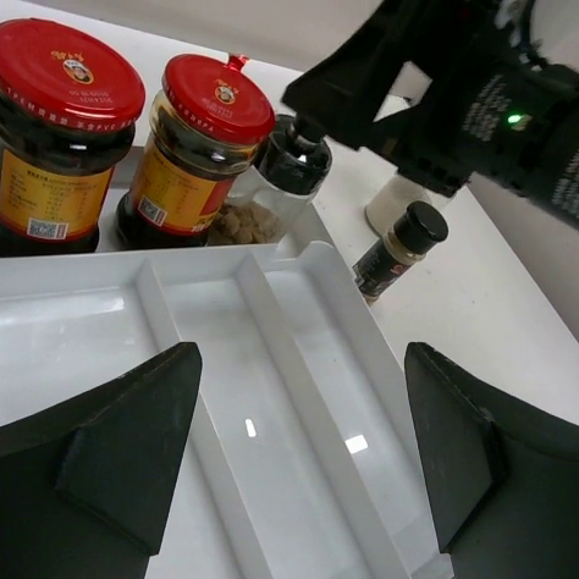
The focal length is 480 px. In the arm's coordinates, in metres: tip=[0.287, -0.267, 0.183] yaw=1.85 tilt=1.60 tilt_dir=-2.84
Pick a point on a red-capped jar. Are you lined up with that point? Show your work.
Red-capped jar: at (62, 97)
Spot straight below the gripper: (150, 504)
Error right in the picture ≈ -0.103 m
Error up in the picture ≈ 0.111 m
Picture right, in the arm's axes = (cos(yaw), sin(yaw)) = (cos(1.85), sin(1.85)) = (-0.276, 0.961)
Picture up, in the arm's axes = (-sin(yaw), cos(yaw)) = (-0.961, -0.276)
Move = error right · picture right + error up · picture up = -0.103 · (-0.276, 0.961) + 0.111 · (-0.961, -0.276) = (-0.078, -0.130) m
New position = tip + move = (0.287, -0.267) + (-0.078, -0.130) = (0.209, -0.397) m
Length of the move = √((-0.078)² + (-0.130)²) = 0.152 m
Lined up (within 0.02 m)? 0.152 ≥ 0.02, so no
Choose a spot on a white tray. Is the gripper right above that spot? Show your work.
White tray: at (302, 489)
Spot straight below the gripper: (150, 504)
Error right in the picture ≈ 0.094 m
Error up in the picture ≈ 0.025 m
Picture right, in the arm's axes = (cos(yaw), sin(yaw)) = (cos(1.85), sin(1.85)) = (-0.276, 0.961)
Picture up, in the arm's axes = (-sin(yaw), cos(yaw)) = (-0.961, -0.276)
Move = error right · picture right + error up · picture up = 0.094 · (-0.276, 0.961) + 0.025 · (-0.961, -0.276) = (-0.050, 0.083) m
New position = tip + move = (0.287, -0.267) + (-0.050, 0.083) = (0.237, -0.184) m
Length of the move = √((-0.050)² + 0.083²) = 0.097 m
Lined up (within 0.02 m)? 0.097 ≥ 0.02, so no
